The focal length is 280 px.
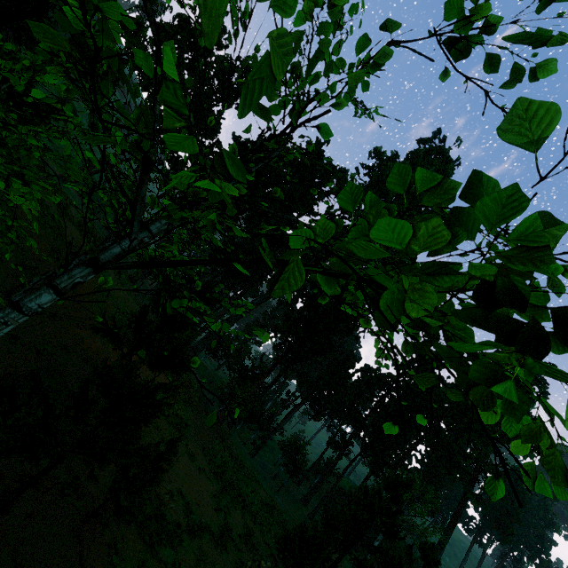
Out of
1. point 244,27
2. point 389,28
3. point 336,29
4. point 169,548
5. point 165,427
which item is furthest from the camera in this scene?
point 165,427

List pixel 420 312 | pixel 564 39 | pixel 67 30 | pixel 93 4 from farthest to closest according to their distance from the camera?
pixel 67 30 > pixel 564 39 > pixel 93 4 > pixel 420 312

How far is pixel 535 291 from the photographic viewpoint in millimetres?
2010

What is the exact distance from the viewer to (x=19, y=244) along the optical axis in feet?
56.1

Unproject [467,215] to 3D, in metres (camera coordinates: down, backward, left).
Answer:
(-0.48, -1.97, -1.27)

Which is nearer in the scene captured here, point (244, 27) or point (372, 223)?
point (372, 223)

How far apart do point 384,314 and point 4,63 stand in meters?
8.01

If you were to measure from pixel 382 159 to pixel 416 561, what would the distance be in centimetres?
7509

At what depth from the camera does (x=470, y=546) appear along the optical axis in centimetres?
6244

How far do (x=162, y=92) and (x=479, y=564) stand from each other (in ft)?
341

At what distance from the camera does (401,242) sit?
61.6 inches

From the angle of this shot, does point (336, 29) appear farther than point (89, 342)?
No

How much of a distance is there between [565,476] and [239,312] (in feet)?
25.9

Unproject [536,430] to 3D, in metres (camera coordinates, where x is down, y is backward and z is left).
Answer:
(0.97, -1.87, -1.67)

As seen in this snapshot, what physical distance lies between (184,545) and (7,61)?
18.2 metres

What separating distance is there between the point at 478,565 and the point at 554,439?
3981 inches

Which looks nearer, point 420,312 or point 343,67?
point 420,312

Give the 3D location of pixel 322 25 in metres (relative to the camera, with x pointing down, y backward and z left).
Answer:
(-3.46, -3.80, -0.52)

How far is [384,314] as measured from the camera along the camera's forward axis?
213cm

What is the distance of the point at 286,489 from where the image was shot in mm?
43375

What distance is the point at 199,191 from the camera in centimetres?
290

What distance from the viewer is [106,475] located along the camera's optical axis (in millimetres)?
12156

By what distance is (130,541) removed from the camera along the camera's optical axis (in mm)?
10680
